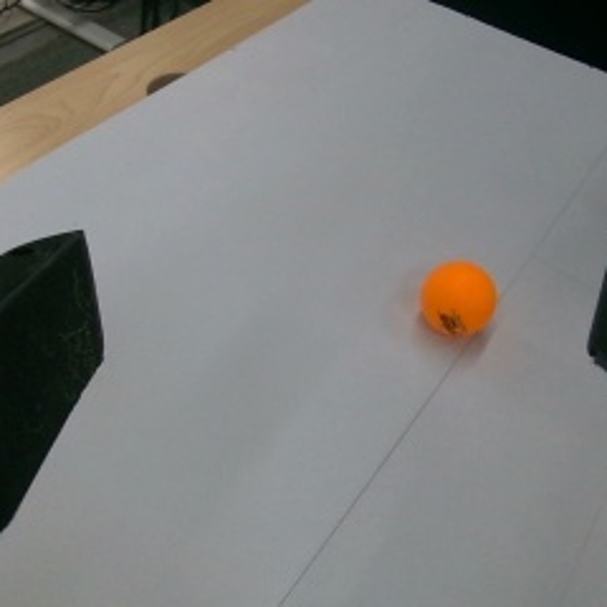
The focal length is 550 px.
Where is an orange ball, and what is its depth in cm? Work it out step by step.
Position in the image: (459, 287)
Edge pixels: (460, 261), (460, 335)
Span in the image = 335 - 261 = 74 px
True span ≈ 3.8 cm
Depth = focal length · true span / span in the image = 550 · 3.8 / 74 = 28.2 cm
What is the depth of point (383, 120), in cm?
42.4
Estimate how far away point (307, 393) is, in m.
0.28
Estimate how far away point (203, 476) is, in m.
0.25
